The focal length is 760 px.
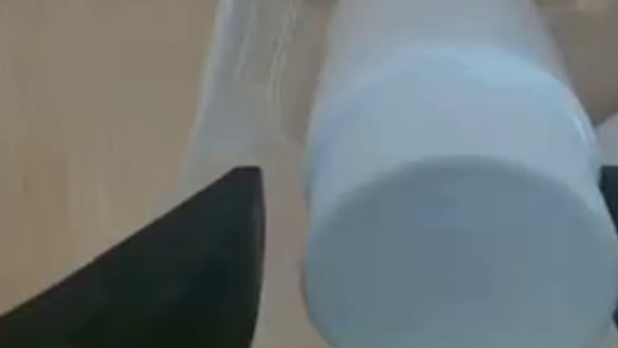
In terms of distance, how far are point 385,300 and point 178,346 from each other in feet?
0.073

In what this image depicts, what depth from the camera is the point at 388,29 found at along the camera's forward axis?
100 mm

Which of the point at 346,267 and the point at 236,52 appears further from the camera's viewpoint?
the point at 236,52

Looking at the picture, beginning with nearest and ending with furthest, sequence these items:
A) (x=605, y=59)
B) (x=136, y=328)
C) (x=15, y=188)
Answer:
(x=136, y=328)
(x=605, y=59)
(x=15, y=188)

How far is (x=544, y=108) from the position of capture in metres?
0.083

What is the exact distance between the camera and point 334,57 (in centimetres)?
10.6

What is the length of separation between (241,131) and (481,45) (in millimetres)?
84

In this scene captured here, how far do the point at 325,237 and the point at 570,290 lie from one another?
27mm

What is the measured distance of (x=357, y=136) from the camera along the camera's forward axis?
0.082 m

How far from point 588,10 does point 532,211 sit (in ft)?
0.269

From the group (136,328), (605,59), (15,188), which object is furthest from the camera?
(15,188)

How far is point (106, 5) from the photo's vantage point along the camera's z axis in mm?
152

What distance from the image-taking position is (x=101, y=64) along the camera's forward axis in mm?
159

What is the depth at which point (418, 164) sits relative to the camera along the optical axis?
75 millimetres

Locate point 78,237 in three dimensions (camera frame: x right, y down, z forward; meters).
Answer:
(-0.055, 0.014, 0.185)

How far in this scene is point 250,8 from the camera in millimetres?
149

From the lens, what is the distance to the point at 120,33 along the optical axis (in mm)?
155

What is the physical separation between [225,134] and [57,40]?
4.0 centimetres

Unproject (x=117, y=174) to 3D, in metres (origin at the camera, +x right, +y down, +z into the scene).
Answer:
(-0.043, 0.000, 0.174)

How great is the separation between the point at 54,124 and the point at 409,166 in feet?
0.376

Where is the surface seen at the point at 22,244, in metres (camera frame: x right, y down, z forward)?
(-0.069, 0.016, 0.188)

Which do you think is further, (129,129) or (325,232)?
(129,129)

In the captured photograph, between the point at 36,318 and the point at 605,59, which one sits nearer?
the point at 36,318
